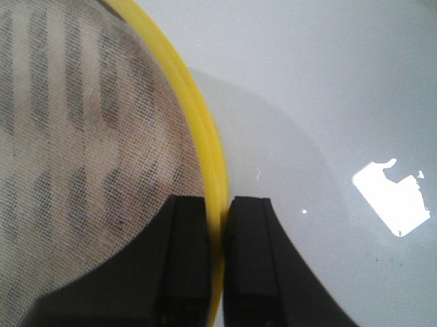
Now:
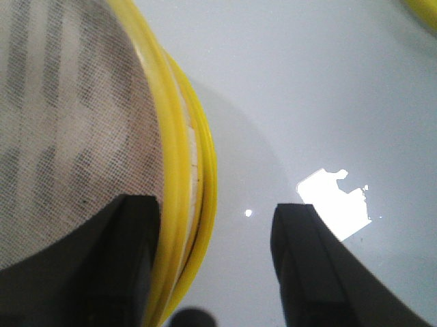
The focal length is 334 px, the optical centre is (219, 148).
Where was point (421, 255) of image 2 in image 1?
out of view
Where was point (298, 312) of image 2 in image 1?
on the gripper
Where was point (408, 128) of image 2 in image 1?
out of view
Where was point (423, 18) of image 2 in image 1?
out of view
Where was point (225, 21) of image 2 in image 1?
[239, 23]
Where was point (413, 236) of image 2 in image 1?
out of view
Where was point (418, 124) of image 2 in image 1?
out of view
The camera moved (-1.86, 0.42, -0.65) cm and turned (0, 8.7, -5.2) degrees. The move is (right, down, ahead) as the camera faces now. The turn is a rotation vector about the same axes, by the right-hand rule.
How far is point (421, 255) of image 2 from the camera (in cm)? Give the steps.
Same point in image 1: out of view, so can't triangulate
Estimated depth: about 24.7 cm
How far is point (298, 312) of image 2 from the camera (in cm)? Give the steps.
Same point in image 1: it moves with the camera, so can't triangulate
Estimated depth: about 7.8 cm
